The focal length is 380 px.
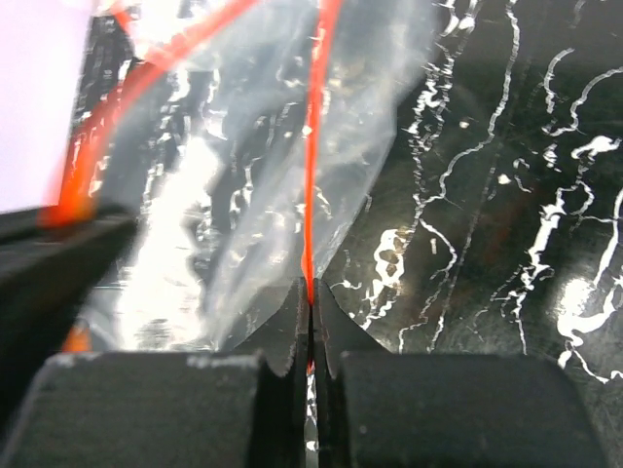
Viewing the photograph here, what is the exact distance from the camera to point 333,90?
329 millimetres

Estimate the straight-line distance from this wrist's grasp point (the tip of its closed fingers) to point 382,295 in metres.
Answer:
0.161

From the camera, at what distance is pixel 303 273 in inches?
13.34

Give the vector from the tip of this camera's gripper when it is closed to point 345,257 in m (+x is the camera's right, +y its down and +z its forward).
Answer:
(0.026, -0.003, 0.168)

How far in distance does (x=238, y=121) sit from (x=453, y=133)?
213 millimetres

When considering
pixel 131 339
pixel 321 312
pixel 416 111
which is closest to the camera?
pixel 321 312

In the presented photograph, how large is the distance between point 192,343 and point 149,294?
0.090 meters

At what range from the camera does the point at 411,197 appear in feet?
0.948

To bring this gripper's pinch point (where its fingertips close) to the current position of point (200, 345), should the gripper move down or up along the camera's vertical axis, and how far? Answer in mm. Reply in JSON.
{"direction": "down", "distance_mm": 95}

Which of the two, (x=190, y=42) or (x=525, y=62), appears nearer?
(x=525, y=62)

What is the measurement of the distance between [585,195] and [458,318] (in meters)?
0.111

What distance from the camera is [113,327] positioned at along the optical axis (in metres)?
0.490

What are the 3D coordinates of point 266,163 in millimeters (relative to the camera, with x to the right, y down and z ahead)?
(-47, -71, 365)

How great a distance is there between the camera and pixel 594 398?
0.225 meters

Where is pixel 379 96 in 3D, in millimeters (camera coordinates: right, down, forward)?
(51, -114, 306)

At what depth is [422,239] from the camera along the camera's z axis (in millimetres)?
283

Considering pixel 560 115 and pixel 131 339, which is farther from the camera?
pixel 131 339

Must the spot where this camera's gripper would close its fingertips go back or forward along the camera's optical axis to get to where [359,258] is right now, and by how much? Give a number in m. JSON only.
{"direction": "forward", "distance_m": 0.161}

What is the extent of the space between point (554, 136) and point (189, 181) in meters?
0.344

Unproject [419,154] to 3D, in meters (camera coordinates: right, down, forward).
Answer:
(0.078, -0.063, 0.287)

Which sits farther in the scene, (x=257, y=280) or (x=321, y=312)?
(x=257, y=280)

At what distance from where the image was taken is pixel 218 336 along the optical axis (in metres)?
0.390

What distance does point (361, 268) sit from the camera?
1.013 feet

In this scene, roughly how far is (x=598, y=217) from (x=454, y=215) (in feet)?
0.277

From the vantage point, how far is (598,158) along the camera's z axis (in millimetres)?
229

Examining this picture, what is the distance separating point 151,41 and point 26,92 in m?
0.284

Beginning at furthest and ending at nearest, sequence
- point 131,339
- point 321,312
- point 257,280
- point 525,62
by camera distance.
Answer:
point 131,339
point 257,280
point 525,62
point 321,312
